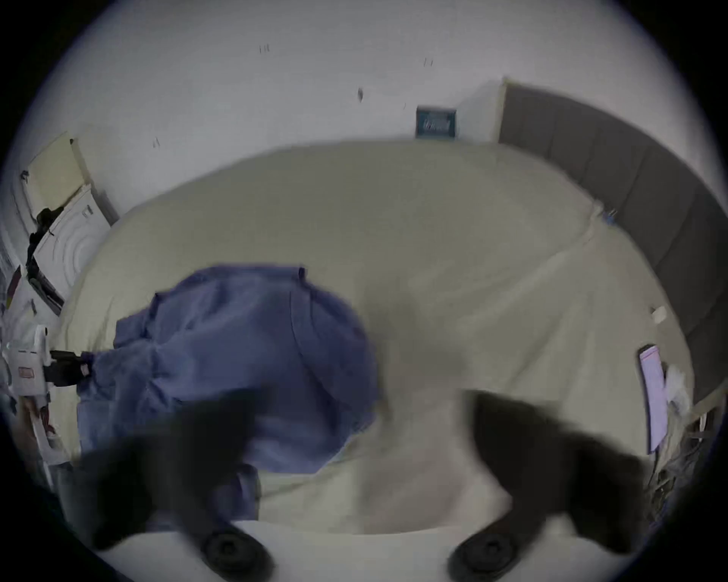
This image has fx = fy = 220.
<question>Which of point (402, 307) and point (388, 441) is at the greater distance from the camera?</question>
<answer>point (402, 307)</answer>
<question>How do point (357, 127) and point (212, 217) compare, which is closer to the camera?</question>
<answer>point (212, 217)</answer>
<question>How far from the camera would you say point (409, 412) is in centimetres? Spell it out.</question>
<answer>fourteen centimetres</answer>
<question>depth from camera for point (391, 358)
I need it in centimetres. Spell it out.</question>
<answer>seventeen centimetres</answer>
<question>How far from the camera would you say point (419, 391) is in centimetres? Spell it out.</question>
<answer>fifteen centimetres</answer>
